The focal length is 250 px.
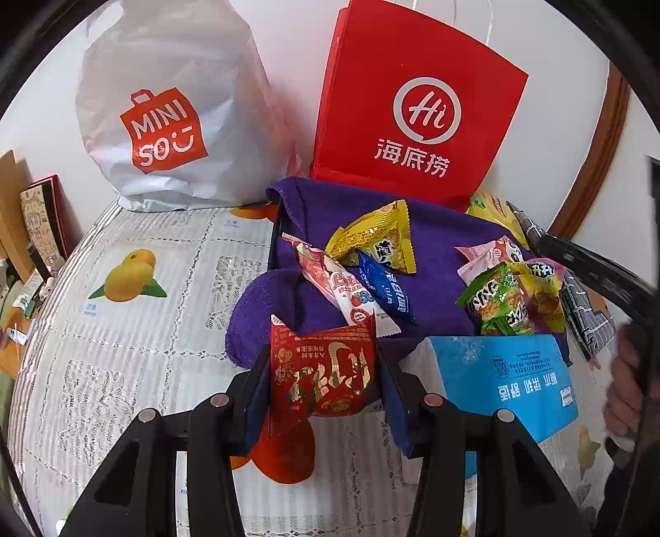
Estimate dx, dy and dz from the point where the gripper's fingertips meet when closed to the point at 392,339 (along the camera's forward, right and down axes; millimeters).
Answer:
(24, 43, -1)

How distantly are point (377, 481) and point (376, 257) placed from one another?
6.93 inches

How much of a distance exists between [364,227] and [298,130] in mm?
230

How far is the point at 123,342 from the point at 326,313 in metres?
0.166

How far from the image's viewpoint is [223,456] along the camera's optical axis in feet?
0.174

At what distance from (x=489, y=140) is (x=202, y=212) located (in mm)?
362

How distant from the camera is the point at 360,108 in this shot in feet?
0.716

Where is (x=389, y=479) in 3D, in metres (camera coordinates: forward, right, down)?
(0.123, 0.041, 0.123)

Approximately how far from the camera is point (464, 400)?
0.108 meters

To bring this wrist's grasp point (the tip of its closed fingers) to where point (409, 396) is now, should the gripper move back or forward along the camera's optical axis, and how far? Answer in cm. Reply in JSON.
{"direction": "back", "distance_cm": 5.4}

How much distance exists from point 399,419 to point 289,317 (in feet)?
0.339

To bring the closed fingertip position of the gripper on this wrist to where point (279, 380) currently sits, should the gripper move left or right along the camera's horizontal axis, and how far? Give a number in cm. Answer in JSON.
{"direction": "left", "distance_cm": 1.8}

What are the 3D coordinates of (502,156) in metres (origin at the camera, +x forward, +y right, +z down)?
(0.362, 0.350, -0.258)

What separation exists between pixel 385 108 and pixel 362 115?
1.03 inches

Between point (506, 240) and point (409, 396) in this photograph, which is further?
point (506, 240)

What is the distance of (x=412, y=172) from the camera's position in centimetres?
27.4

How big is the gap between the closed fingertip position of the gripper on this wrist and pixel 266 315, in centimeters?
4.2

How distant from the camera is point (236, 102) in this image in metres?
0.172

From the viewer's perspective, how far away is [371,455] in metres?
0.134

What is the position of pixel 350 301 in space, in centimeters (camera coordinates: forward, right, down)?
(16.9, 1.6, 1.0)

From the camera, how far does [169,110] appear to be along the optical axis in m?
0.158

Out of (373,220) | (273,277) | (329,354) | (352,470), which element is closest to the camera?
(329,354)

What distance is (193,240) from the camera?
0.228m

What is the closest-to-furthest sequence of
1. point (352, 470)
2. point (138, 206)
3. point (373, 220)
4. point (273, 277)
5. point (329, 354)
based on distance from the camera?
point (329, 354) → point (352, 470) → point (273, 277) → point (373, 220) → point (138, 206)

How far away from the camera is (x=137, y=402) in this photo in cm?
12.1

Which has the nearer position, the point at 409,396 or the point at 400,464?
the point at 409,396

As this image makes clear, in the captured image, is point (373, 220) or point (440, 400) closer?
point (440, 400)
